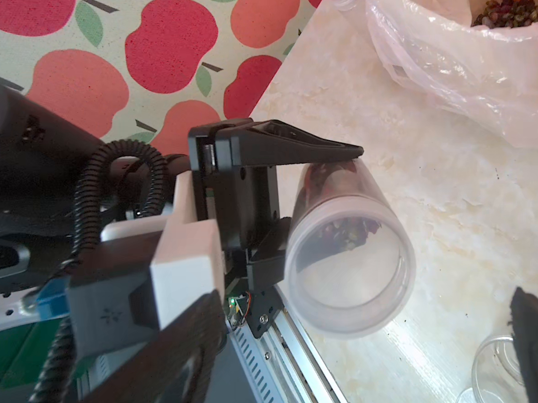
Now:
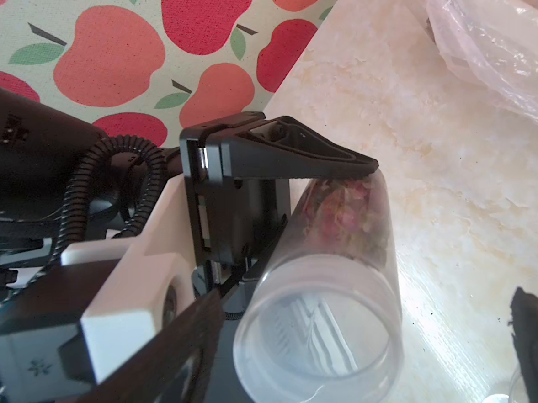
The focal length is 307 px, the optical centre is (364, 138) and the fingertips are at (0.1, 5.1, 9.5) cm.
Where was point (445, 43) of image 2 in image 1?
[385, 54]
